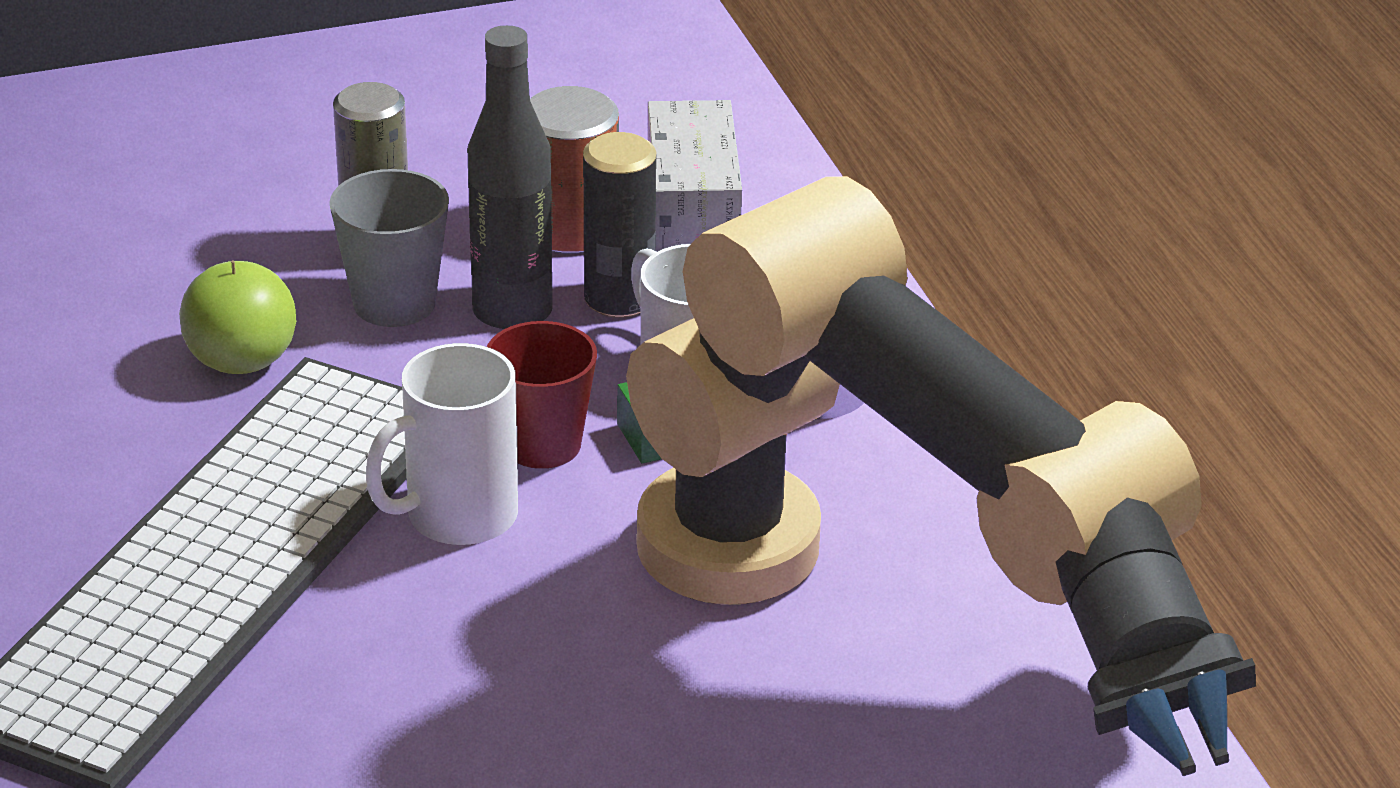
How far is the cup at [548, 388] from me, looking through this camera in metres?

2.06 m

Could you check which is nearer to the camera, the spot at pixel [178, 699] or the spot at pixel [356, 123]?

The spot at pixel [178, 699]

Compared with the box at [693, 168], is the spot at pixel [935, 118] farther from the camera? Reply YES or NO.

YES

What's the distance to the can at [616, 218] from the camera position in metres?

2.20 m

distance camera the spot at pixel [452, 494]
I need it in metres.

2.02 m

